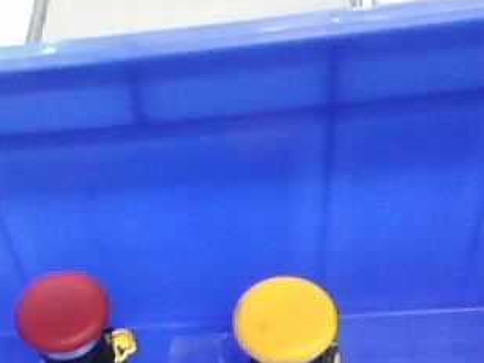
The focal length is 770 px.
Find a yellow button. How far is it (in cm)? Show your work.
Position in the image: (284, 314)
Edge pixels: (251, 355), (319, 287)
Span in pixels = sqrt((319 - 251)**2 + (355 - 287)**2) = 96 px
Physical span ~ 3.8 cm
Distance = focal length * physical span / span in pixels = 770 * 3.8 / 96 = 30.5 cm
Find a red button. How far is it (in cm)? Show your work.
Position in the image: (63, 306)
Edge pixels: (16, 312), (107, 312)
Span in pixels = 107 - 16 = 91 px
Physical span ~ 3.7 cm
Distance = focal length * physical span / span in pixels = 770 * 3.7 / 91 = 31.3 cm
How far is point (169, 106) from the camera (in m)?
0.286
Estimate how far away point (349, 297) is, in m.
0.371
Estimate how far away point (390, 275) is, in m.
0.358
